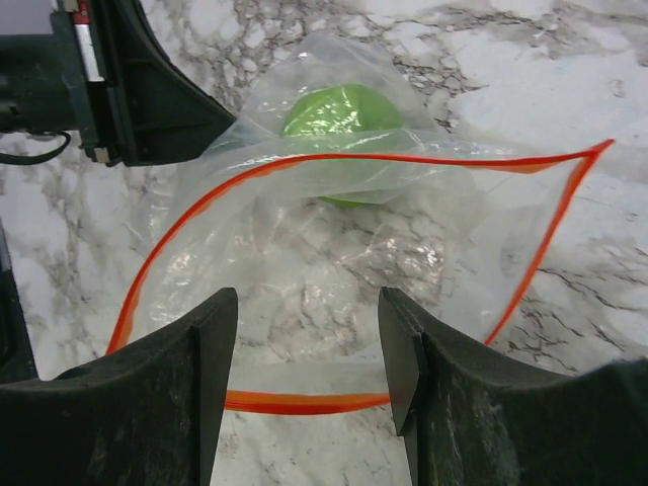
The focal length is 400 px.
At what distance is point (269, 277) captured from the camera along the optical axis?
0.280m

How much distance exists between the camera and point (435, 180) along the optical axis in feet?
0.816

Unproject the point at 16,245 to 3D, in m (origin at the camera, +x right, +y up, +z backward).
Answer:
(-0.350, -0.001, -0.445)

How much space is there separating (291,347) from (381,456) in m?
0.083

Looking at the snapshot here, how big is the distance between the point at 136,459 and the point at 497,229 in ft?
0.679

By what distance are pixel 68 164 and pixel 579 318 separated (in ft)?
1.673

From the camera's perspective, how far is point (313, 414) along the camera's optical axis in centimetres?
23.0

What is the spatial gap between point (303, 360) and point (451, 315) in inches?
3.72

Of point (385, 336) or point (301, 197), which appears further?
point (301, 197)

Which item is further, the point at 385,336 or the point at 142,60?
the point at 142,60

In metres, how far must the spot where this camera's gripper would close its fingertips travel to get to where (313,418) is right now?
0.119

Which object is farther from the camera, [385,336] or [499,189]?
[499,189]

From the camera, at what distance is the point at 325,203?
0.280 m

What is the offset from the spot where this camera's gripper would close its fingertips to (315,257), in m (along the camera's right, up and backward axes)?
(0.000, 0.010, -0.120)

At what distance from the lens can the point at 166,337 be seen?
0.310ft

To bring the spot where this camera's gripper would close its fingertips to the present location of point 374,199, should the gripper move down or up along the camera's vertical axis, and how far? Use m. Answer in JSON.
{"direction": "up", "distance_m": 0.047}

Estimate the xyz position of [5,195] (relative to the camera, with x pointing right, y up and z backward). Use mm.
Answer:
(-403, 62, -495)

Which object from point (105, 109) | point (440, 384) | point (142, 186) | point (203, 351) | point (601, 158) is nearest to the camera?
point (440, 384)

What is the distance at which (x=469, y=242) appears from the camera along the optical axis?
0.746 ft

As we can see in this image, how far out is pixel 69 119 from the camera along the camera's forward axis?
0.769 ft

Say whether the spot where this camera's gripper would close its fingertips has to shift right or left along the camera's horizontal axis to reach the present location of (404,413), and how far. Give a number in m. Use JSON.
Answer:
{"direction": "right", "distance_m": 0.028}

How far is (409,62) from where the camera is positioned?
287mm

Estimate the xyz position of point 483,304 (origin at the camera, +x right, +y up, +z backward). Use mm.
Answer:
(85, -32, -214)

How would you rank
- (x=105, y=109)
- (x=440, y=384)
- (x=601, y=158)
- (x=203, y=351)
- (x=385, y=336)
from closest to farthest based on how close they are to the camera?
(x=440, y=384)
(x=203, y=351)
(x=385, y=336)
(x=601, y=158)
(x=105, y=109)

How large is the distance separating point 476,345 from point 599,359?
13.8cm

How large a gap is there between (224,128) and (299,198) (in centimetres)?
7.0

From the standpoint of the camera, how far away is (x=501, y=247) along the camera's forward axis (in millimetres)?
219
